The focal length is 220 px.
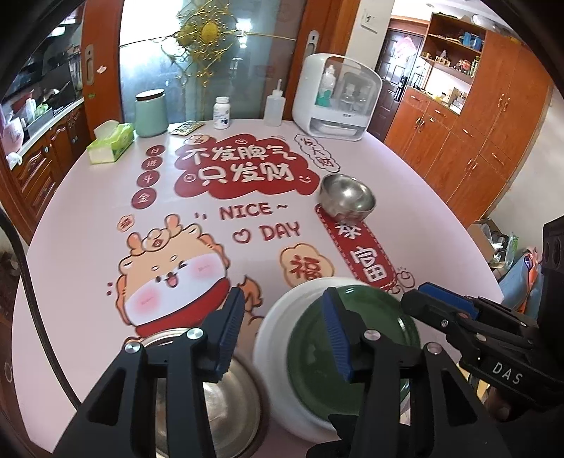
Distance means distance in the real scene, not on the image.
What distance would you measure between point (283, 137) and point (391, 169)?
1.211ft

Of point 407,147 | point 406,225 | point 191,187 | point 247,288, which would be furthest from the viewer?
point 407,147

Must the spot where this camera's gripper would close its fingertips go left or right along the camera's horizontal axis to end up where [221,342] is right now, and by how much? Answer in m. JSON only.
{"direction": "left", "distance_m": 0.023}

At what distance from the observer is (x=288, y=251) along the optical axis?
339 millimetres

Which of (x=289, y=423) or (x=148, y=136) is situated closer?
(x=289, y=423)

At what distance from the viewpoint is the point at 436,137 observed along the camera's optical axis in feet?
4.791

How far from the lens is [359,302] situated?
25.2cm

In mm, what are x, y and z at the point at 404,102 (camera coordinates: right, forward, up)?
(1297, 1653, 1431)

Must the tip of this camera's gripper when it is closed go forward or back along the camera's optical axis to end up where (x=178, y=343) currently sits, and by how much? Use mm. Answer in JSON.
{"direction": "back", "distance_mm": 61}

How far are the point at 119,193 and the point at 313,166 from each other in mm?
462

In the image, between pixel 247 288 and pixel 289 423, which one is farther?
pixel 247 288

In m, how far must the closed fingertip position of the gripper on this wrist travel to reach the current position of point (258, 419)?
0.126

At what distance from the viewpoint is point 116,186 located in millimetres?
365

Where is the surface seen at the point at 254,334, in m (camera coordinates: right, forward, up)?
(-0.032, 0.246, -0.117)

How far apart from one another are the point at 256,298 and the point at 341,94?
2.214 ft

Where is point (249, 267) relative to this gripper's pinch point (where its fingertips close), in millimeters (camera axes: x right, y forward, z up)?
(-45, 178, -6)

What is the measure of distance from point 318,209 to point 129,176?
43.0cm

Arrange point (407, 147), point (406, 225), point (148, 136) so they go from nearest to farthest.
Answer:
point (406, 225) → point (148, 136) → point (407, 147)

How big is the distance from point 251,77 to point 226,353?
0.805 metres

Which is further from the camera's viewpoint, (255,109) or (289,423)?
(255,109)

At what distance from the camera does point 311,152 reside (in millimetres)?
579

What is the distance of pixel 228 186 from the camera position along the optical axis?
1.365ft

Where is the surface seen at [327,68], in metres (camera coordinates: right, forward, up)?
(0.144, 0.502, 0.526)

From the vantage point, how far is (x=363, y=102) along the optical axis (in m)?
0.604

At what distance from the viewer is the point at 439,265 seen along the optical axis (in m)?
0.383

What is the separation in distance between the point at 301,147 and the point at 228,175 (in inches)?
10.23

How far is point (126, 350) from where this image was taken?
0.060 m
